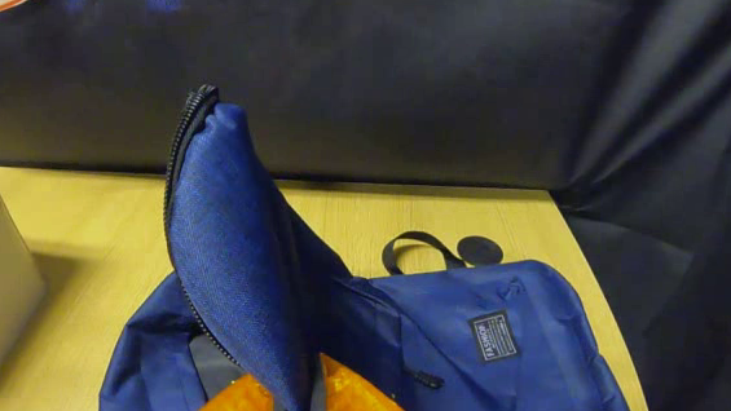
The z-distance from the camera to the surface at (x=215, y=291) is 105 mm.
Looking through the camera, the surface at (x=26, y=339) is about 287 mm away.
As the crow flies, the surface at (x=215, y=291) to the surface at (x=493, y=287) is 281 mm.
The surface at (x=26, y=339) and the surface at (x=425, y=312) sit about 384 mm from each other.
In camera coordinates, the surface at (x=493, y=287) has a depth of 336 mm.
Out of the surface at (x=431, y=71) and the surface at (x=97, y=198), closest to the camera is the surface at (x=431, y=71).
